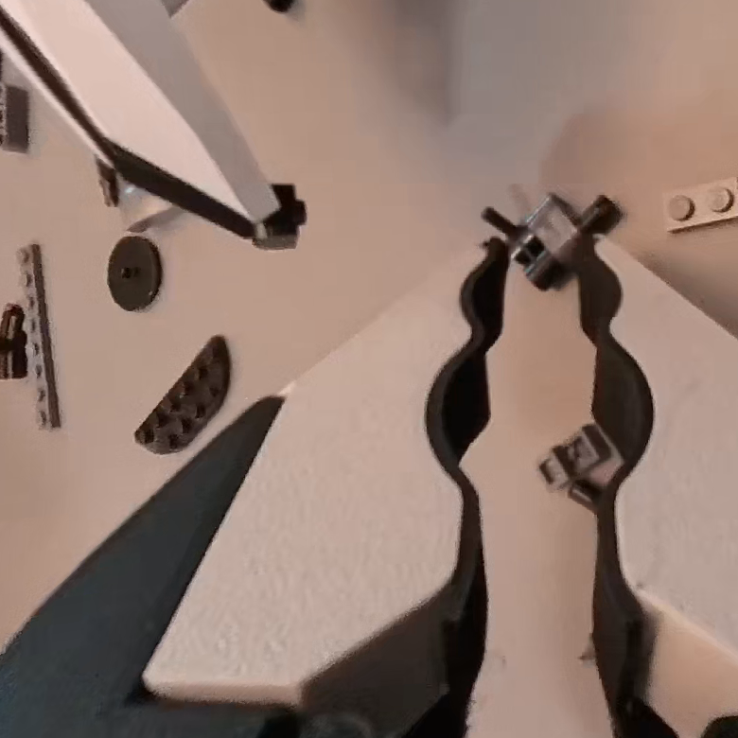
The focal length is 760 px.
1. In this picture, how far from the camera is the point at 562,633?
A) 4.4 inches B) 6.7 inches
B
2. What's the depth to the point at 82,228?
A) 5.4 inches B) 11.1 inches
B
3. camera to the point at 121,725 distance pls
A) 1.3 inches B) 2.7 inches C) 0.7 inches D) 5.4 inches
B
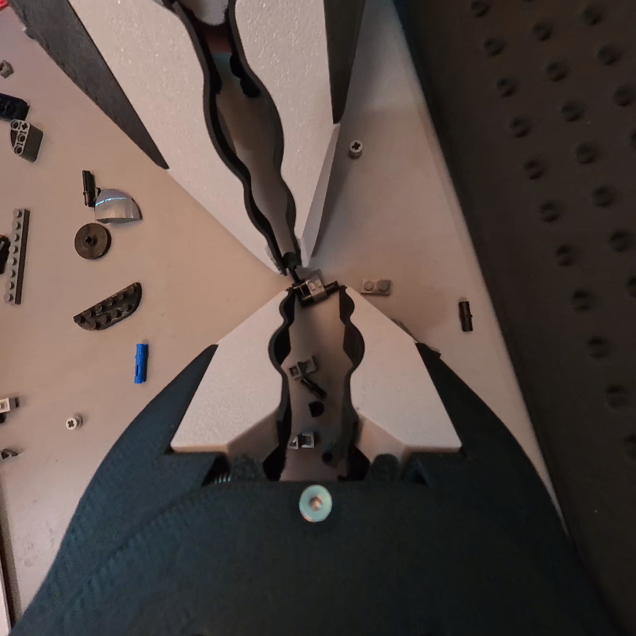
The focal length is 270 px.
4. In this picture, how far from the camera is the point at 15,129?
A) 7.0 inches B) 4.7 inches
A
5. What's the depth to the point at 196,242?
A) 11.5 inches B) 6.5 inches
B
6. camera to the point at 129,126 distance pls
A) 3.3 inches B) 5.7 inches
A
